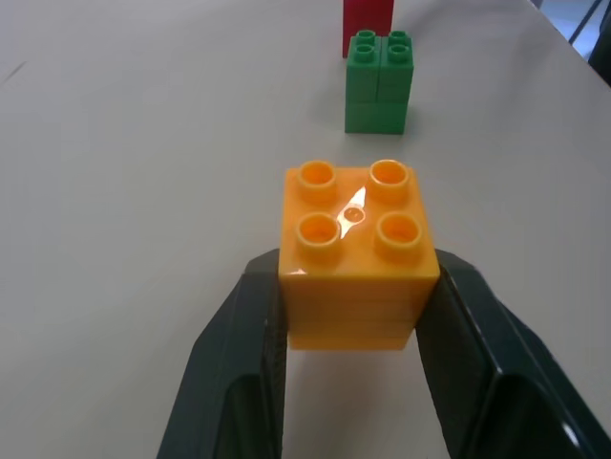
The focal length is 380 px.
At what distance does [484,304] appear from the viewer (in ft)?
0.217

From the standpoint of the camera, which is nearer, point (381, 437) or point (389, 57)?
point (381, 437)

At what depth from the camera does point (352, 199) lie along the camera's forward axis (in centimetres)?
8.6

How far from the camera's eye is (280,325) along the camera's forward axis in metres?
0.075

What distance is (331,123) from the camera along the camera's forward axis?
207 mm

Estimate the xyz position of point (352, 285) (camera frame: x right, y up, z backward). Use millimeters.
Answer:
(9, -11, -76)

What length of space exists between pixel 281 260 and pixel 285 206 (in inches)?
0.60

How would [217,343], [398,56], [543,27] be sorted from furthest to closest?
[543,27], [398,56], [217,343]

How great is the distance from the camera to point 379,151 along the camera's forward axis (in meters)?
0.188

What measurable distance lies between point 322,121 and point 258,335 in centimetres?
16.6

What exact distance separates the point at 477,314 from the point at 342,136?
149 millimetres

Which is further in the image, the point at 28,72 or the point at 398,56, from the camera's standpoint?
the point at 28,72

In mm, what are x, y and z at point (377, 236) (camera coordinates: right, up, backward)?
(14, -1, -74)

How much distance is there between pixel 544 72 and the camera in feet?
0.743

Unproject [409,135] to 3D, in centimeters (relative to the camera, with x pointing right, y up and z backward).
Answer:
(5.3, 4.9, -19.4)

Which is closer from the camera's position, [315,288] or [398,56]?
[315,288]

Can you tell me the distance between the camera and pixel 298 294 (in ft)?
0.259

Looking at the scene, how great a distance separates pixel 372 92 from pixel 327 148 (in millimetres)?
35

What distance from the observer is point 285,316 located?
3.35 inches

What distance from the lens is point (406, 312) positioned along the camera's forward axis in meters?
0.083

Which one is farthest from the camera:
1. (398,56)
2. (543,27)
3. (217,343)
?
(543,27)

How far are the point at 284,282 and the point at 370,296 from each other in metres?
0.018
